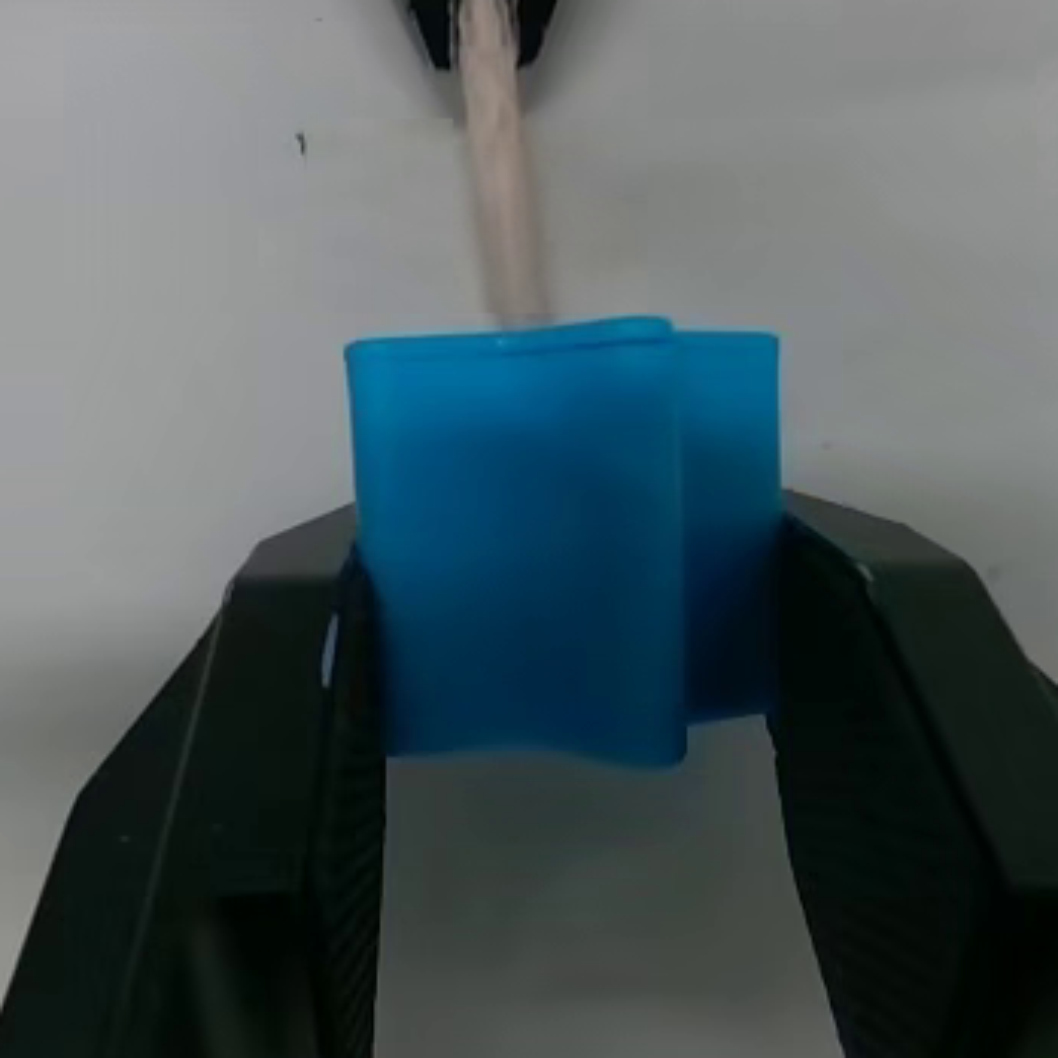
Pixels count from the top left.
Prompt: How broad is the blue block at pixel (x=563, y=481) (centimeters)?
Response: About 3.0 centimeters

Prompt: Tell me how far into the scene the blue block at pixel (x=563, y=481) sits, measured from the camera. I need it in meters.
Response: About 0.080 meters

